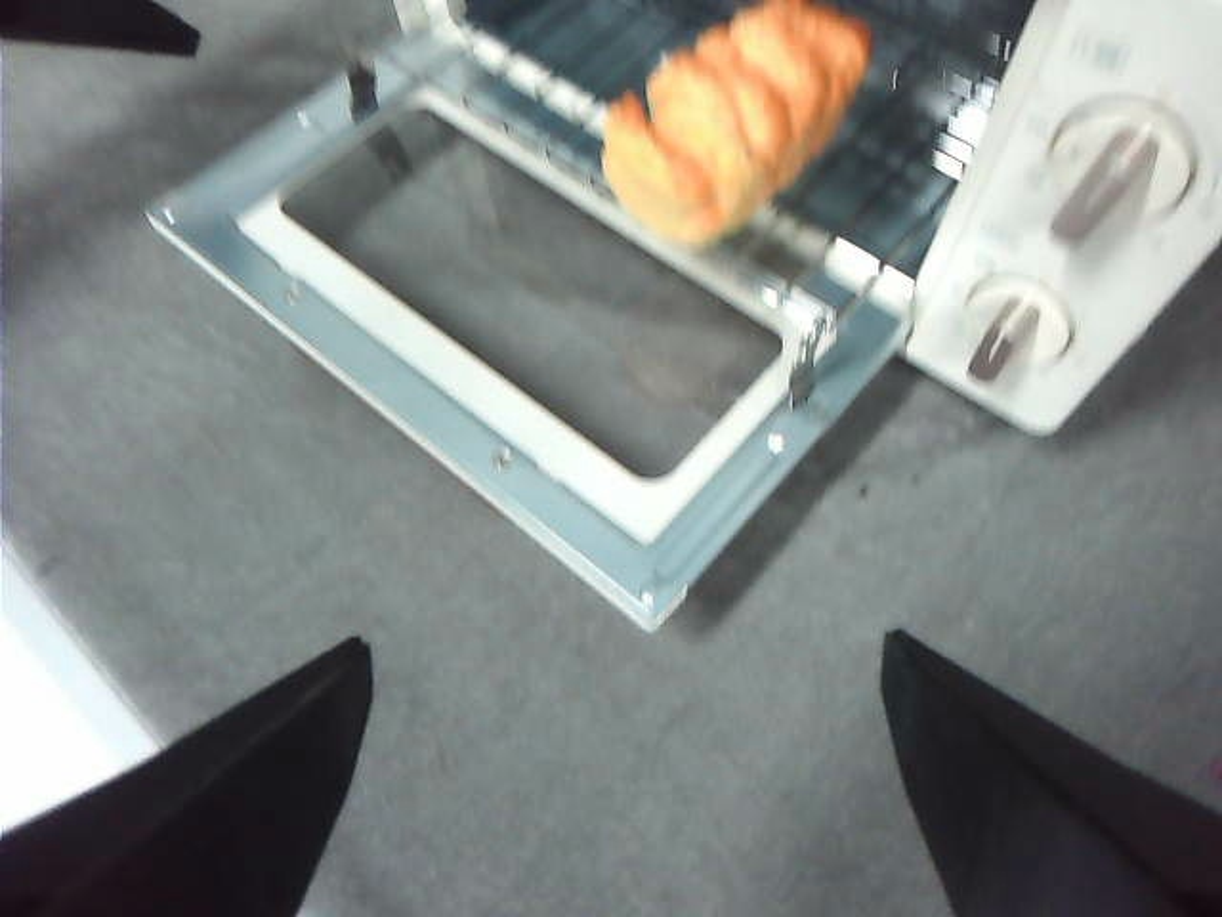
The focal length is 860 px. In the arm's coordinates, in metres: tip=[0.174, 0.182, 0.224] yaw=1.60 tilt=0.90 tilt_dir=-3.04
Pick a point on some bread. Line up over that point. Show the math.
Bread: at (749, 104)
Going straight down, the gripper lands at: (671, 838)
Gap right in the picture ≈ 0.033 m
Gap up in the picture ≈ 0.213 m
Picture right, in the arm's axes = (cos(yaw), sin(yaw)) = (cos(1.60), sin(1.60)) = (-0.029, 1.000)
Picture up, in the arm's axes = (-sin(yaw), cos(yaw)) = (-1.000, -0.029)
Move = gap right × picture right + gap up × picture up = 0.033 × (-0.029, 1.000) + 0.213 × (-1.000, -0.029) = (-0.214, 0.027) m
Target = tip + move = (0.174, 0.182) + (-0.214, 0.027) = (-0.040, 0.209) m
Length of the move = √((-0.214)² + 0.027²) = 0.216 m
Lined up already (within 0.02 m)? 0.216 ≥ 0.02, so no
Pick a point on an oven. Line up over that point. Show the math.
Oven: at (1007, 205)
Going straight down, the gripper lands at: (671, 838)
Gap right in the picture ≈ 0.109 m
Gap up in the picture ≈ 0.166 m
Picture right, in the arm's axes = (cos(yaw), sin(yaw)) = (cos(1.60), sin(1.60)) = (-0.029, 1.000)
Picture up, in the arm's axes = (-sin(yaw), cos(yaw)) = (-1.000, -0.029)
Move = gap right × picture right + gap up × picture up = 0.109 × (-0.029, 1.000) + 0.166 × (-1.000, -0.029) = (-0.169, 0.104) m
Target = tip + move = (0.174, 0.182) + (-0.169, 0.104) = (0.005, 0.286) m
Length of the move = √((-0.169)² + 0.104²) = 0.198 m
Lined up already (within 0.02 m)? 0.198 ≥ 0.02, so no
